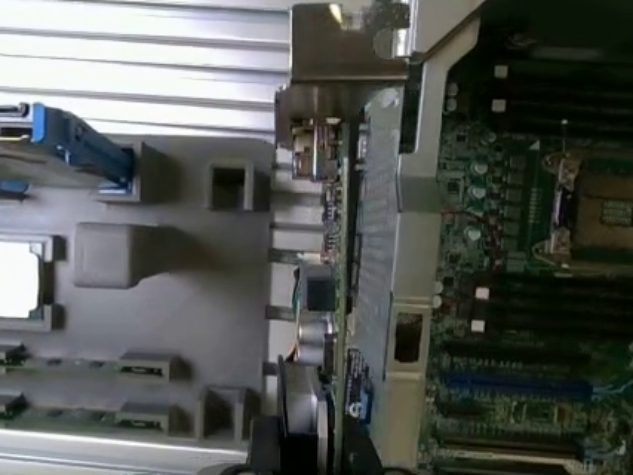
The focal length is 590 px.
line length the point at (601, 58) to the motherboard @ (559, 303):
0.155 m.
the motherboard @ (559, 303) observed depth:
0.388 m.
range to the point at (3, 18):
0.396 m.
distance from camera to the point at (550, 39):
0.364 m.
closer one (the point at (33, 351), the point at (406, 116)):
The point at (406, 116).
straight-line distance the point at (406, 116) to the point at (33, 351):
0.304 m.
